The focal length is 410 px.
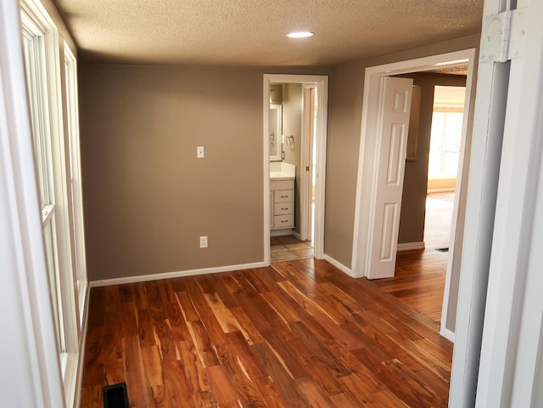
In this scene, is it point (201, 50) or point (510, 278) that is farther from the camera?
point (201, 50)

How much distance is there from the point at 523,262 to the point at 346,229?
3.52 m

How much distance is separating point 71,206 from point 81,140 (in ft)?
4.78

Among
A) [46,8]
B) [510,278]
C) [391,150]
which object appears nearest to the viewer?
[510,278]

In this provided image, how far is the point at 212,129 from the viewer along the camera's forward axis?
411 cm

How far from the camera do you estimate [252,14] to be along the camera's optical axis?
203cm

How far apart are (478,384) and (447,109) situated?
9.74 m

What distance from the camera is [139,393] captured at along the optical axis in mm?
2416

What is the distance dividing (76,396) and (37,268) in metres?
1.82

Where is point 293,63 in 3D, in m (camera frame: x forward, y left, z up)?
(3.91, -0.22, 1.34)

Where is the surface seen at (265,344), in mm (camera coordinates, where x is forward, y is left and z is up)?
(2945, 40, -1014)

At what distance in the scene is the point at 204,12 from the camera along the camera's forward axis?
1.99 metres

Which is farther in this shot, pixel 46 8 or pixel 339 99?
pixel 339 99

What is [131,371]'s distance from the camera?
8.63 feet

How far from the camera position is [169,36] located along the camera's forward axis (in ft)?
8.44

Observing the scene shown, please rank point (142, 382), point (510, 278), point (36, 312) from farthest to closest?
point (142, 382) > point (510, 278) > point (36, 312)

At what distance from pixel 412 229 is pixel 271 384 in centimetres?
337

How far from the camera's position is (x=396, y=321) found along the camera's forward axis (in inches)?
130

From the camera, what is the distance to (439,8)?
1989mm

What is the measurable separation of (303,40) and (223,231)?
7.38 feet

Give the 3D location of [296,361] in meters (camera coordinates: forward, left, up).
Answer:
(2.74, -0.17, -1.06)

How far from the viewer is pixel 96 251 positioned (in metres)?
3.95

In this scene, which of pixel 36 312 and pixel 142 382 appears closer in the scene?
pixel 36 312
